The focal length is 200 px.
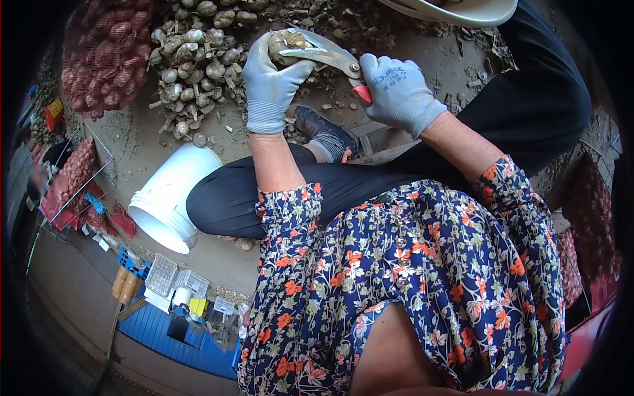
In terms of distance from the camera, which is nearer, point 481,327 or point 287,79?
point 481,327

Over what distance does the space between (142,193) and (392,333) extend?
0.758 meters

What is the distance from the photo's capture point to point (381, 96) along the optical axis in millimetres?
224

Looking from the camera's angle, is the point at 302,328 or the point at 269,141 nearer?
the point at 302,328

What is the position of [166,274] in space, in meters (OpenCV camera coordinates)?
(-2.334, 1.081, 2.353)

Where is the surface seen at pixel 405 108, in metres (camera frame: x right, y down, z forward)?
(0.111, -0.122, 0.219)

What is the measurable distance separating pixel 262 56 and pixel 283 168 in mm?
162

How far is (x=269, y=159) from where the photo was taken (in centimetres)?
27.3

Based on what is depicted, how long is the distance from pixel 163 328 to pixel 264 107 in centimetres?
844.3

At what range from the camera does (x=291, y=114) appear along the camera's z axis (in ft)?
1.787

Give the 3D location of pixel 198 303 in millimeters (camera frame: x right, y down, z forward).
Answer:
(-3369, 2803, 4552)

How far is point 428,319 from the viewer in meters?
0.142

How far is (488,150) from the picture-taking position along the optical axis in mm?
186

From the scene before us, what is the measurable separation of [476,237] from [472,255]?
0.030m

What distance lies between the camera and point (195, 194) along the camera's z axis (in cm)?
35.8

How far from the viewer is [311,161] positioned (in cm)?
47.8

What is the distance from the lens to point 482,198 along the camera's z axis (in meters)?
0.215

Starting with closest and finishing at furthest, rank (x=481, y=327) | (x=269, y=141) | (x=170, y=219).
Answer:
(x=481, y=327) → (x=269, y=141) → (x=170, y=219)

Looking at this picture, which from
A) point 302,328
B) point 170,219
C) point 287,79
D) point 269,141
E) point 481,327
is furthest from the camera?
point 170,219

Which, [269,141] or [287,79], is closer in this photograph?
[287,79]

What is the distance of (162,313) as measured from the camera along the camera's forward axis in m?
4.681

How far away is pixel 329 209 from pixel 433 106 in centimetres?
24.5

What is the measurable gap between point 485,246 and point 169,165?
875mm
